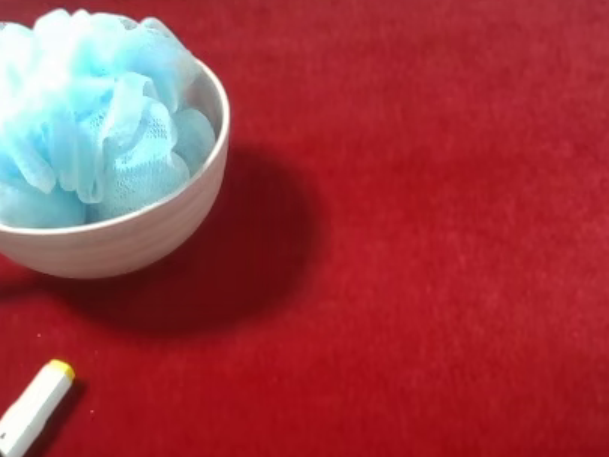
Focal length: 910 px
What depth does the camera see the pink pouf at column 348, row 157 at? I can't find the pink pouf in this picture.
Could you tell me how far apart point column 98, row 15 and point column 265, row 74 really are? 17.3 cm
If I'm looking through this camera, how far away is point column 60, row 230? 42.2 cm
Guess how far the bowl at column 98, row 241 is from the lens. 43.2 cm
